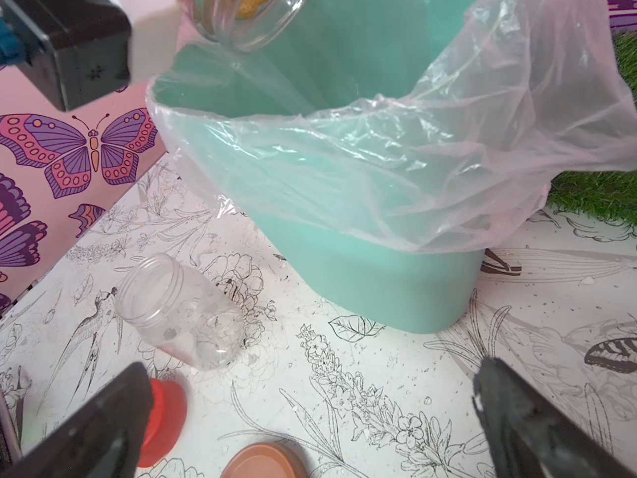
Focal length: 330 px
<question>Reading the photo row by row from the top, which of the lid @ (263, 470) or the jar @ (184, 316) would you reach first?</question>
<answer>the jar</answer>
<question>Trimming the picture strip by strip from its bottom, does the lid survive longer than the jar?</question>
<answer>no</answer>
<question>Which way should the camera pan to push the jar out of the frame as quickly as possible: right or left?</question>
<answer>right</answer>
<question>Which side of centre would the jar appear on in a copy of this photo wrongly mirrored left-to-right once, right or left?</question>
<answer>right</answer>
